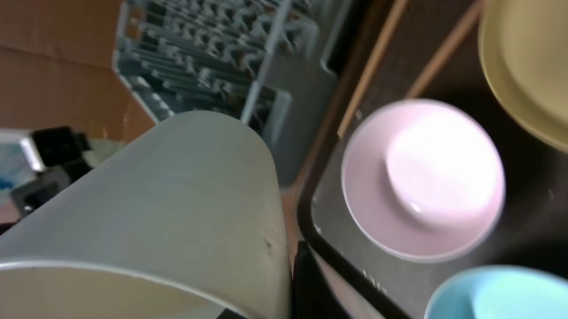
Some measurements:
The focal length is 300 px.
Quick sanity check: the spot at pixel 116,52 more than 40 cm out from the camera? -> yes
